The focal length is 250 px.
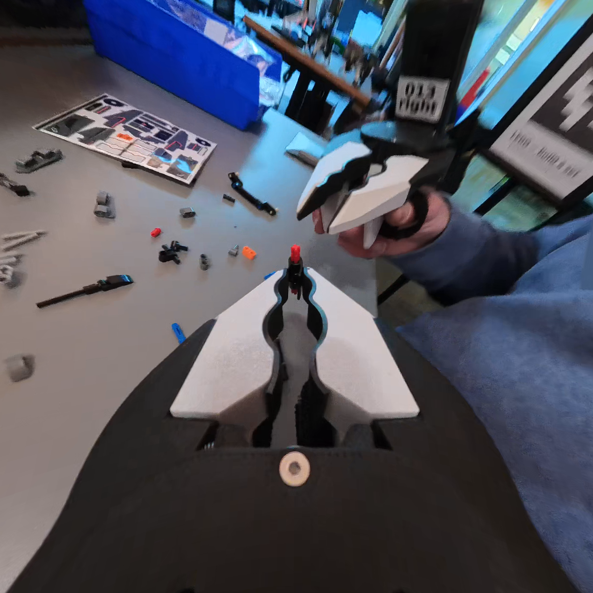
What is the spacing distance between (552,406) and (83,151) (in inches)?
18.33

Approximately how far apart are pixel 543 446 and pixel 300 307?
202 mm

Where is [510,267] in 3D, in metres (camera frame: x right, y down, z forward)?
(0.242, -0.033, 0.281)

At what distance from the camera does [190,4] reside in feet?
1.615

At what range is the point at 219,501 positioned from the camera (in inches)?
1.77

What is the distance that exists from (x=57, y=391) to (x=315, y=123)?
1.954m

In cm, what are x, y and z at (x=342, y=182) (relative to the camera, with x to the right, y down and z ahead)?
(3.3, -8.3, 18.1)

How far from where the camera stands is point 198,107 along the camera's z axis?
1.510 ft

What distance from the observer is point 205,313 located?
8.74 inches

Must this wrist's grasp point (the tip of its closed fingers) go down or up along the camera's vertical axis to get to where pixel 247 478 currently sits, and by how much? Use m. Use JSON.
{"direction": "down", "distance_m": 0.050}

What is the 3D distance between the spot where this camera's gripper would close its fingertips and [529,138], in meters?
0.719

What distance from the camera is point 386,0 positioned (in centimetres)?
461.9

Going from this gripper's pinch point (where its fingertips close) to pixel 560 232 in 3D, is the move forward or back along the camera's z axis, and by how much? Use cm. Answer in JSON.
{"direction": "forward", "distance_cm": 11.8}

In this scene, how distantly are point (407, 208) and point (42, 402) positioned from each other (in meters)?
0.274

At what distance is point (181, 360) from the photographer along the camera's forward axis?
0.078m

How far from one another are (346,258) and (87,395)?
31.5 centimetres

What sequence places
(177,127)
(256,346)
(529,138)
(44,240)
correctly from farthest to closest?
(529,138)
(177,127)
(44,240)
(256,346)

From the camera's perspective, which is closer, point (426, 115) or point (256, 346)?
point (256, 346)

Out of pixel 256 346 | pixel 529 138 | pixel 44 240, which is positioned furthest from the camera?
pixel 529 138

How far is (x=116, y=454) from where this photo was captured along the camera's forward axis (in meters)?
0.055

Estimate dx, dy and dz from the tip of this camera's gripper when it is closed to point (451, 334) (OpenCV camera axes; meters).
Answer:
(0.134, 0.049, 0.064)

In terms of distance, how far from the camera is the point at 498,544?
0.040 m

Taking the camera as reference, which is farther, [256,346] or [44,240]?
[44,240]

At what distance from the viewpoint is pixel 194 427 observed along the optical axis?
2.37 inches

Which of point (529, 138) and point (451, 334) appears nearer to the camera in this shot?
point (451, 334)

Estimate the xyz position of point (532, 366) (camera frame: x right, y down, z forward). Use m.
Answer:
(0.155, 0.046, 0.163)

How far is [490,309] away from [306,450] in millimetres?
229
